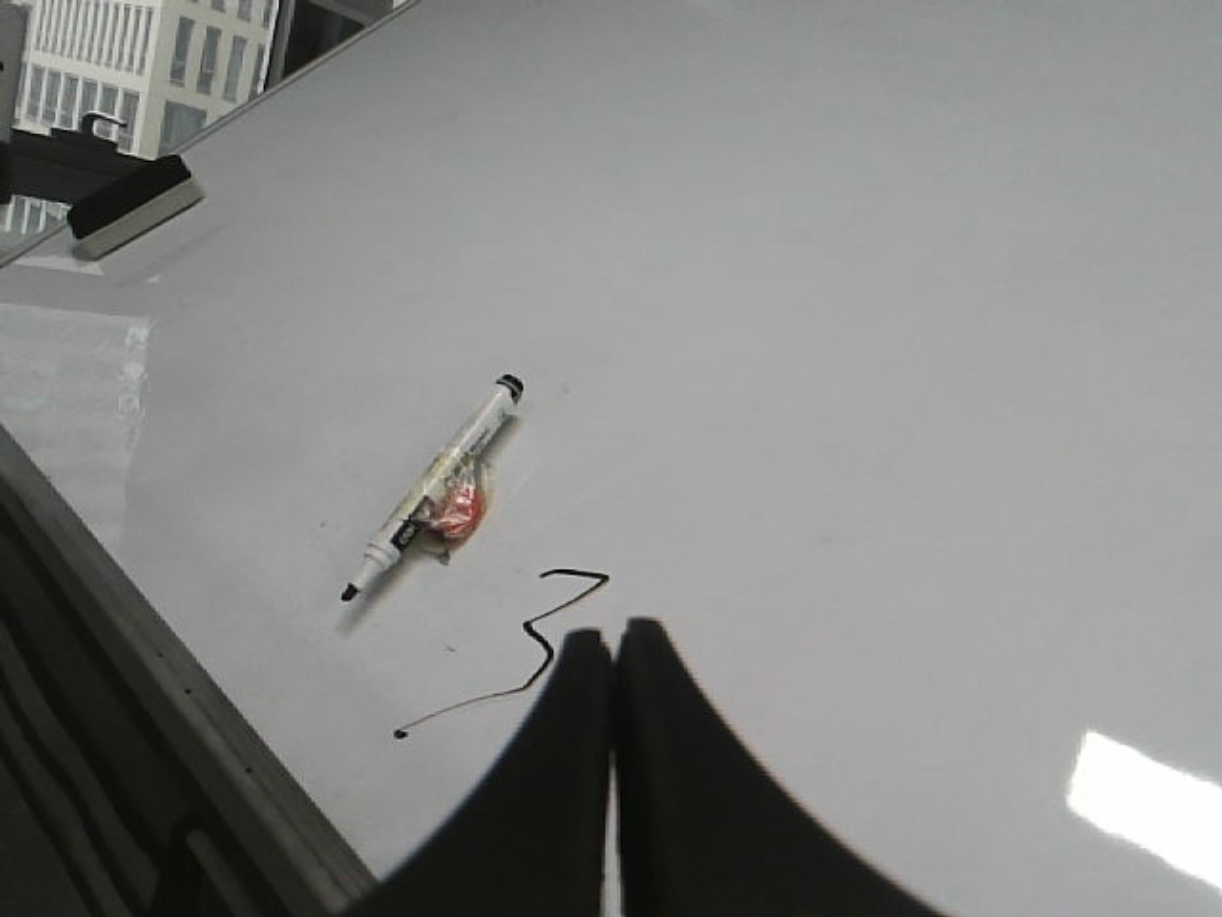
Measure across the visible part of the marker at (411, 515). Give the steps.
Actual span ≈ 14.2 cm
Edge pixels: (345, 601), (518, 380)
Apparent span = √((518 − 345)² + (601 − 380)²) = 281 px
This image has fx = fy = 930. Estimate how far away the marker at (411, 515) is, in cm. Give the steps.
Distance from the camera = focal length × actual span / apparent span = 930 × 14.2 / 281 = 47.0 cm
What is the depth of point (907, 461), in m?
0.391
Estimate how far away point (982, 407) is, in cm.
39.9
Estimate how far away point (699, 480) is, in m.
0.421
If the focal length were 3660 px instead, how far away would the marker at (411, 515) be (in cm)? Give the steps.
Distance from the camera = focal length × actual span / apparent span = 3660 × 14.2 / 281 = 185.0 cm
